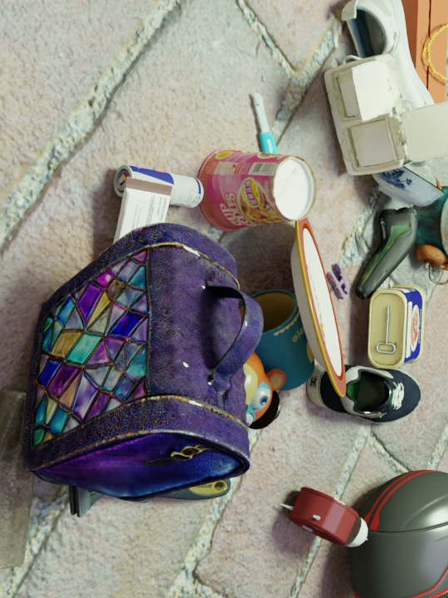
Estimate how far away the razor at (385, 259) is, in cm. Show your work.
Edges: (398, 208), (367, 298)
Actual span across the line of sight ≈ 13.5 cm
Span in pixels = √((398 - 367)² + (298 - 208)²) = 95 px
Focal length ≈ 760 px
Depth = focal length × actual span / span in pixels = 760 × 13.5 / 95 = 108.0 cm
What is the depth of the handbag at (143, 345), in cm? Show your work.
Edges: (141, 228), (141, 500)
Actual span across the line of sight ≈ 23.9 cm
Span in pixels = 500 - 228 = 272 px
Depth = focal length × actual span / span in pixels = 760 × 23.9 / 272 = 66.8 cm
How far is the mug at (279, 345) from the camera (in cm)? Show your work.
Edges: (264, 290), (293, 388)
Actual span across the line of sight ≈ 12.4 cm
Span in pixels = √((293 - 264)² + (388 - 290)²) = 102 px
Depth = focal length × actual span / span in pixels = 760 × 12.4 / 102 = 92.4 cm
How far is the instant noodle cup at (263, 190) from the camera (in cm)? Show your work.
Edges: (197, 178), (314, 178)
Actual span across the line of sight ≈ 13.1 cm
Span in pixels = 314 - 197 = 117 px
Depth = focal length × actual span / span in pixels = 760 × 13.1 / 117 = 85.1 cm
